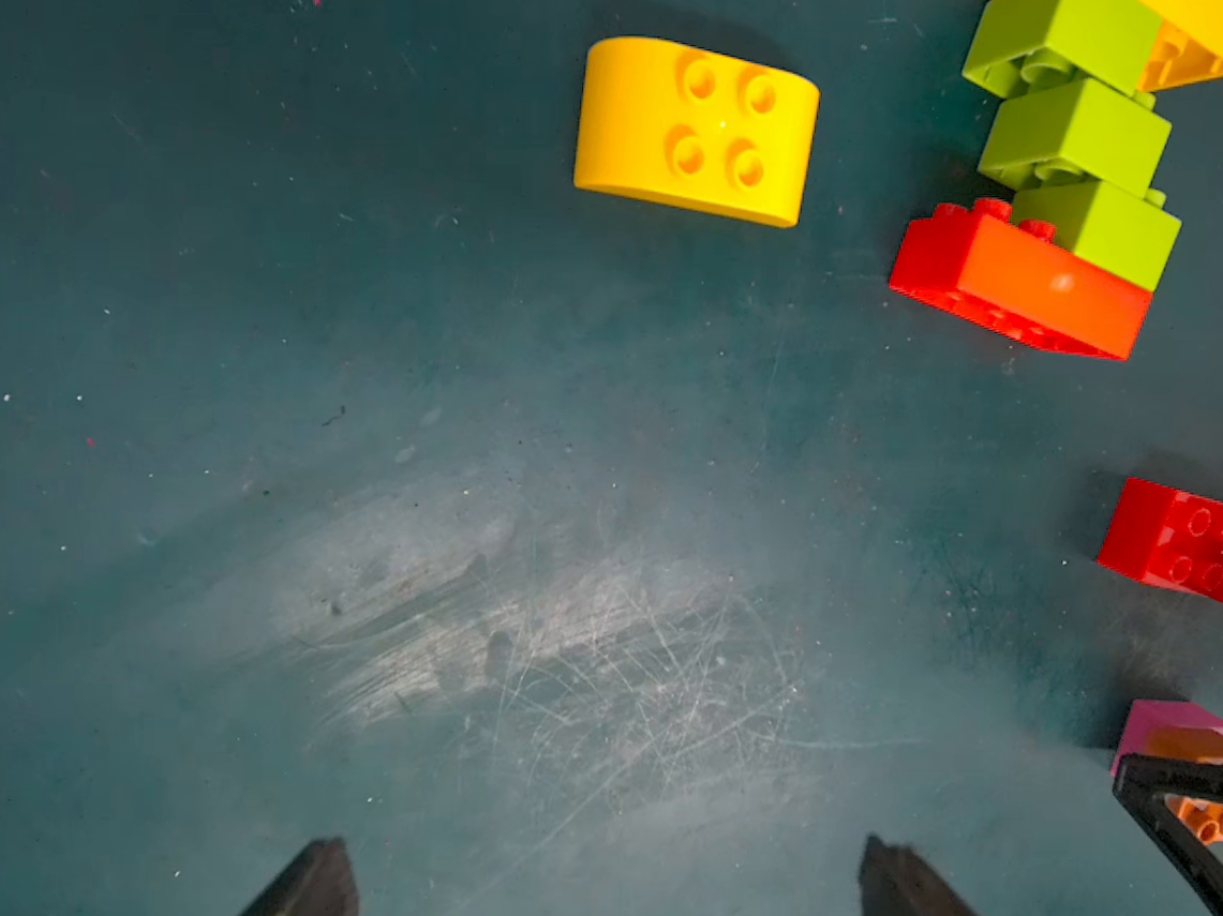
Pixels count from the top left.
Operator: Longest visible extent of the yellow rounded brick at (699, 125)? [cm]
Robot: 5.9 centimeters
